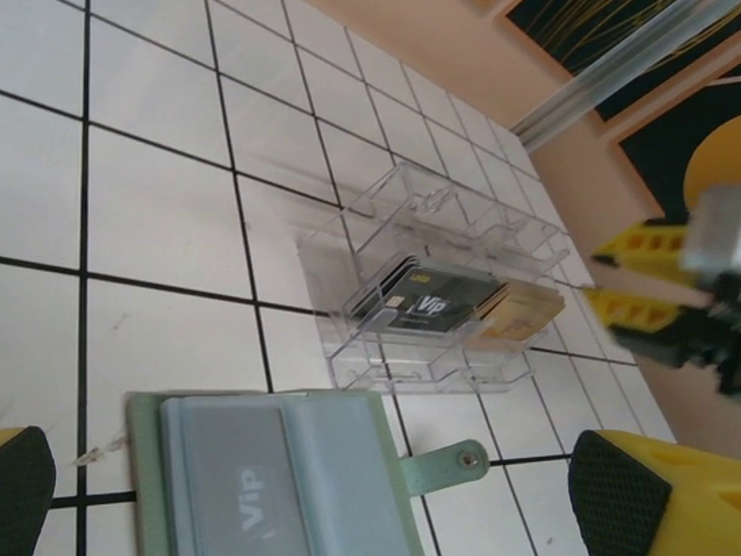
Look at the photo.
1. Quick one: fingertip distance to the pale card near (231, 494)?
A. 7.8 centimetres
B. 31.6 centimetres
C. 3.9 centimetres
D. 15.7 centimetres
D
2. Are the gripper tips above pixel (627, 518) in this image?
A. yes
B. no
A
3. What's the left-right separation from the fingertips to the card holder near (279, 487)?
Left 1.3 centimetres
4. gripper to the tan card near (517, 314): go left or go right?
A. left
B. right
B
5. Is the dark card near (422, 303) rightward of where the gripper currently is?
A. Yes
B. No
A
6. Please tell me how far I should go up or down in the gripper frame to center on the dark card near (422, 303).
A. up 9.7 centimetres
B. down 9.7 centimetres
B
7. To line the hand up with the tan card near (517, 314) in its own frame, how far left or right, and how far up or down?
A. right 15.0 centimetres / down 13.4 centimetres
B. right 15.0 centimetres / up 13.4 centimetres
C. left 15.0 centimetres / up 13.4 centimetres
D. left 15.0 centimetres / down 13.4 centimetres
A
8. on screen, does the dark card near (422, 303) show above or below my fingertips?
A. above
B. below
A
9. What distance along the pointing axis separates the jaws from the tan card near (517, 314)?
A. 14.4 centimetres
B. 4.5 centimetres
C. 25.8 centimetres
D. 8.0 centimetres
C
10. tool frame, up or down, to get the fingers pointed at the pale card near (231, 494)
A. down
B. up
A
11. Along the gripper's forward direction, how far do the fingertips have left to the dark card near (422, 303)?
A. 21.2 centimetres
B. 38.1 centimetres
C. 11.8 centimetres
A
